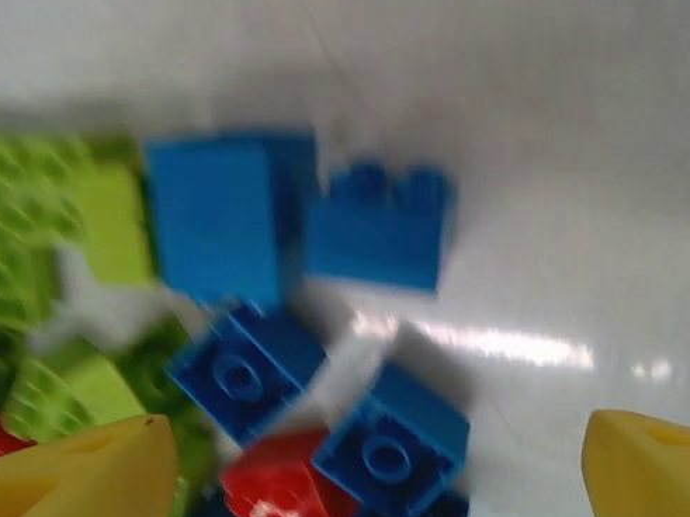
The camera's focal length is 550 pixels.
With a barrier placed midway between the blue lego at (249, 368) and the blue brick at (395, 453), which side of it in the image, right or left, would the arm reach to grab the blue brick at (395, 453)?
a: right
b: left
Answer:
a
Which side of the photo, bottom or top, should a crop start from so that the blue lego at (249, 368) disappears before the blue brick at (395, 453)?
a: top
b: bottom
Answer:
a
Which way, right or left in the camera's view, would the blue brick at (395, 453) move if kicked on the side turned toward the blue lego at (249, 368)?
a: left
b: right
Answer:
b
